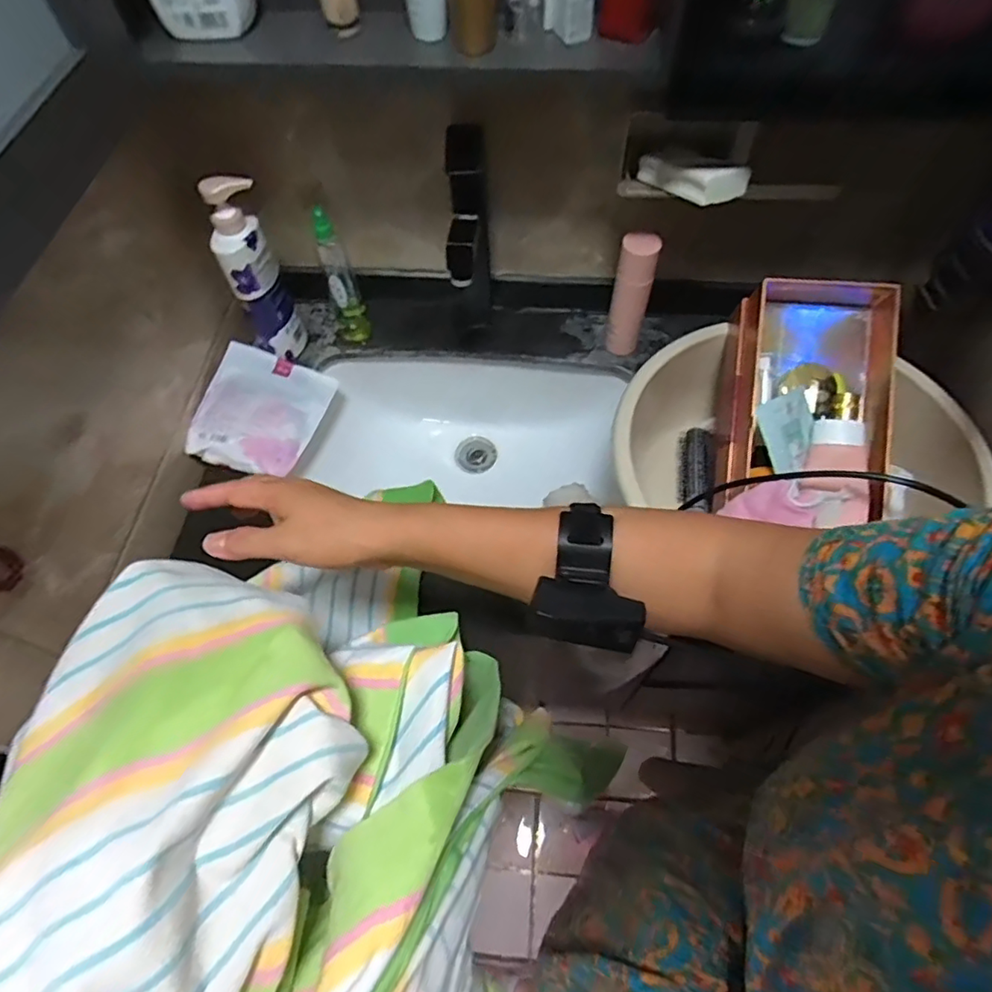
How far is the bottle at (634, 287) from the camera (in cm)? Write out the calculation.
Edge pixels: (645, 232), (616, 356)
True size ≈ 17.1 cm
Size in the image = √((645 - 616)² + (356 - 232)²) = 127 px
Focal length ≈ 580 px
Distance = focal length · true size / size in the image = 580 · 17.1 / 127 = 78.1 cm
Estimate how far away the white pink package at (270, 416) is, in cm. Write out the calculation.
Edge pixels: (285, 359), (232, 469)
True size ≈ 16.8 cm
Size in the image = √((285 - 232)² + (469 - 359)²) = 122 px
Distance = focal length · true size / size in the image = 580 · 16.8 / 122 = 79.9 cm
